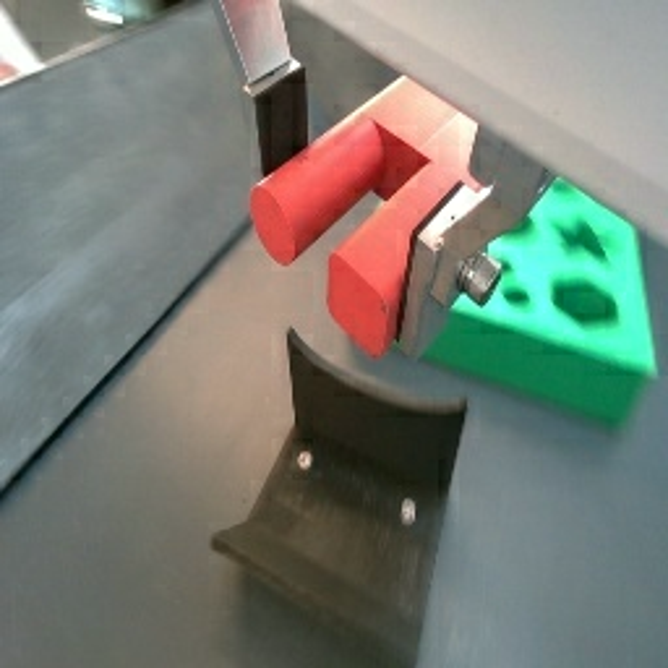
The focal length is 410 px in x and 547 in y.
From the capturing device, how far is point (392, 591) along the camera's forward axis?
24.1 cm

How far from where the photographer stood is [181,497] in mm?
289

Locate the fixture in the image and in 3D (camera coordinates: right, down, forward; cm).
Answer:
(348,484), at (1.5, 7.8, 28.3)

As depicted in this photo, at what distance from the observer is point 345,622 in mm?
205

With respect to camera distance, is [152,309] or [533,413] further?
[152,309]

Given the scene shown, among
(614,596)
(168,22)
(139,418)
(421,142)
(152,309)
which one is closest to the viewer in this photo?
(421,142)

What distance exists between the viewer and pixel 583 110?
0.061 metres

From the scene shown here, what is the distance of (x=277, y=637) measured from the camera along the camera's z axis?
0.771 feet

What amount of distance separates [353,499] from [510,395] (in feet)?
0.495

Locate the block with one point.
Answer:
[364, 178]

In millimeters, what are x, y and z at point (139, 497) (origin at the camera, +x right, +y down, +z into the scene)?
(-134, 88, 290)

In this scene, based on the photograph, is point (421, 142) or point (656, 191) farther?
point (421, 142)

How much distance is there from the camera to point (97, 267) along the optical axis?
0.368 m

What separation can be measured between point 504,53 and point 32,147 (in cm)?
42.6

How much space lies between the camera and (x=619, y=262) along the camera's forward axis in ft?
1.143

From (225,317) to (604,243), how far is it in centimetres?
35.5

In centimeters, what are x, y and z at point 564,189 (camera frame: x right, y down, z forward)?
(25.1, -11.4, 42.5)

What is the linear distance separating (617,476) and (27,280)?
468mm

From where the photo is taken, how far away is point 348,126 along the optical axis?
0.158 m
